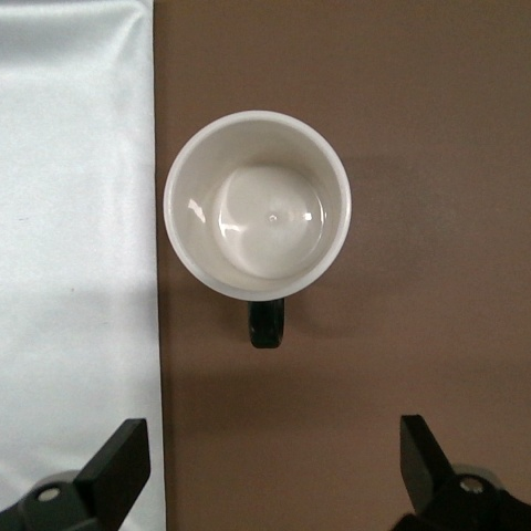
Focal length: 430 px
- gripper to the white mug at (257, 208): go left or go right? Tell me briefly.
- Looks like left.
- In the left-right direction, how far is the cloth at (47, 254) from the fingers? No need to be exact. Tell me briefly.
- 17cm left.
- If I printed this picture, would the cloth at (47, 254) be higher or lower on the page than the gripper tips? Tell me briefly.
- In the picture, the cloth at (47, 254) appears higher than the gripper tips.
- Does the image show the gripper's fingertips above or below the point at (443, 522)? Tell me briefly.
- In the image, the gripper's fingertips are above the point at (443, 522).
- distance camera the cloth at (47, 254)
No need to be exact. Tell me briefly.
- Approximately 30cm.
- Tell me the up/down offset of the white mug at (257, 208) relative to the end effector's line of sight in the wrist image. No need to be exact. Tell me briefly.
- Just 8cm up.
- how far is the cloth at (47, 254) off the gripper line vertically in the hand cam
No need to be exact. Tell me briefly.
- Looks like 5cm up.
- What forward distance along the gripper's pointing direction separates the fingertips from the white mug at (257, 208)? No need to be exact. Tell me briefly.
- 15cm ahead.
